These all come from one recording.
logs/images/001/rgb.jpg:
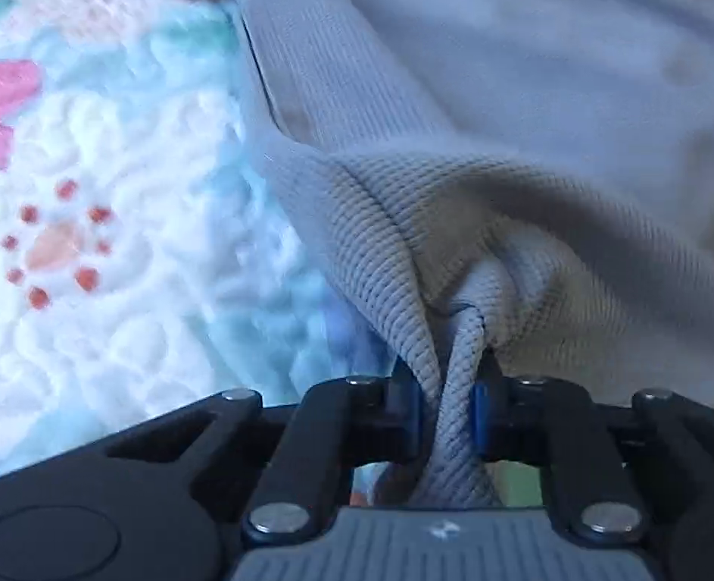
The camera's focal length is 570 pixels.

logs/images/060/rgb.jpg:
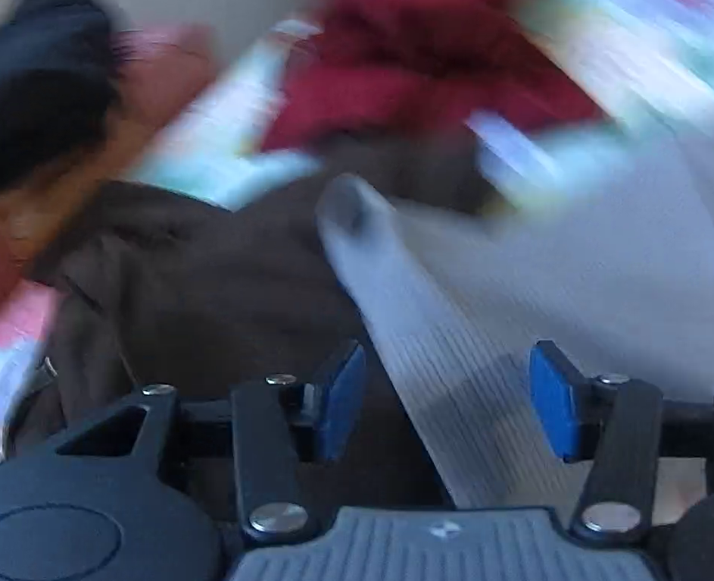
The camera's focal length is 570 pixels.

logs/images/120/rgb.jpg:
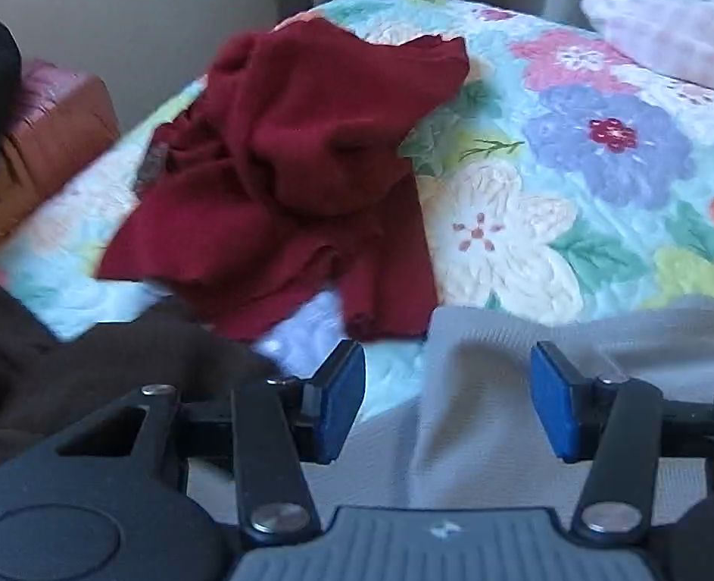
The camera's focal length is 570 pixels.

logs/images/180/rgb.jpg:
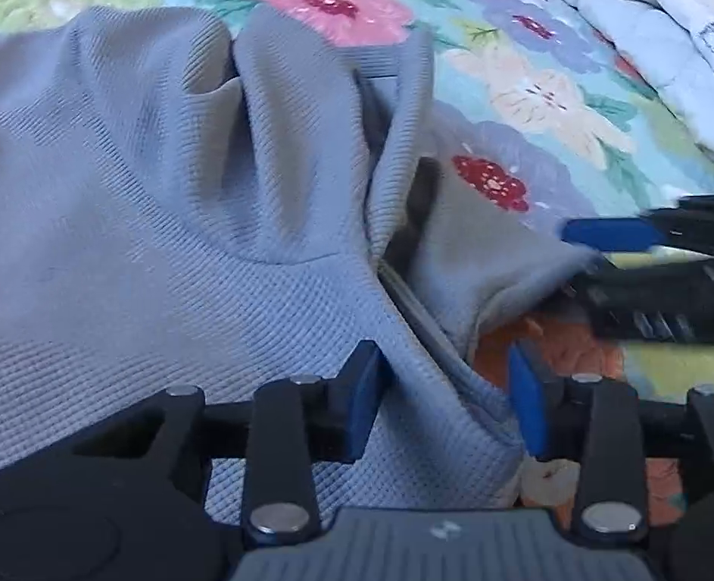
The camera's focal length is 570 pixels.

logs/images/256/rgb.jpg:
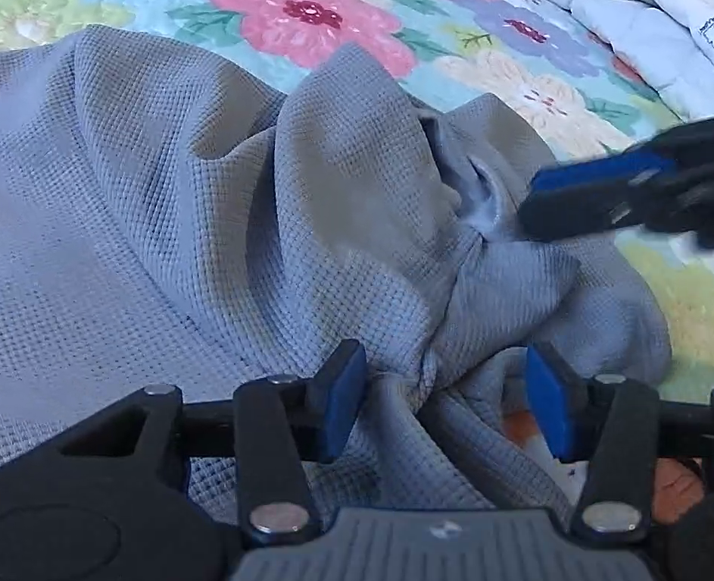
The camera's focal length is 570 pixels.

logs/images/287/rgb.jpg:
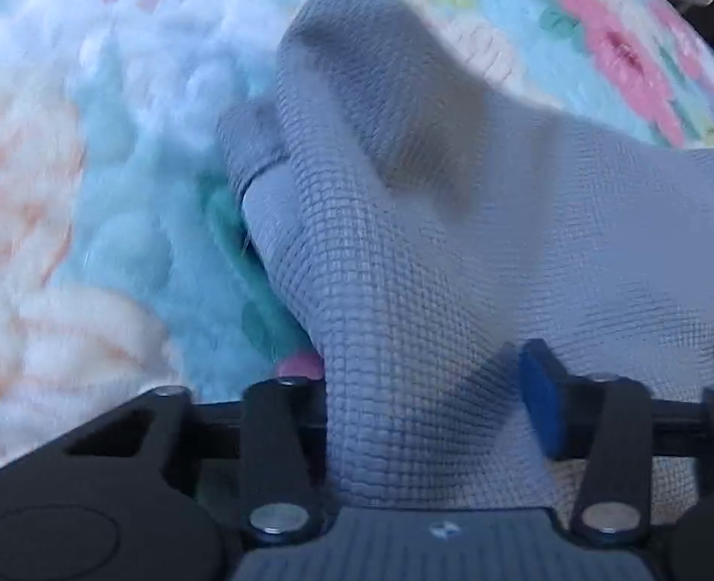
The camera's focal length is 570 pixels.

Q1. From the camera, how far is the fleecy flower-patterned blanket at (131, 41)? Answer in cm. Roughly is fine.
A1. 15

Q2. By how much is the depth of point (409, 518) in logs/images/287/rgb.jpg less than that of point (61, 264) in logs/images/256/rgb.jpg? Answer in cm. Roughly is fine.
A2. 10

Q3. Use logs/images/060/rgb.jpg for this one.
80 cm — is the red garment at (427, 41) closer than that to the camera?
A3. yes

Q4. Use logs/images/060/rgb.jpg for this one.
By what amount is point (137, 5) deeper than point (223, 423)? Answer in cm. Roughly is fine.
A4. 63

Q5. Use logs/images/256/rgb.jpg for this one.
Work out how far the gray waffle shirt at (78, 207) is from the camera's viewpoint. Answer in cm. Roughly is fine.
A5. 18

